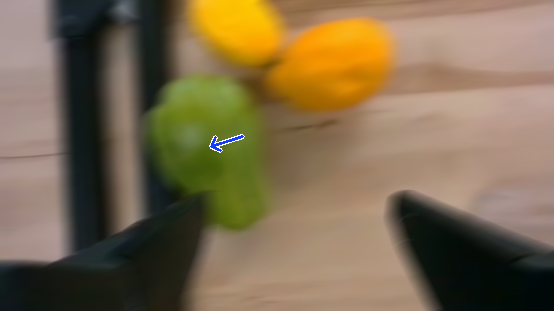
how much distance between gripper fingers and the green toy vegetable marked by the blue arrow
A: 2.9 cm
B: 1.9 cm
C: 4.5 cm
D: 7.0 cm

D

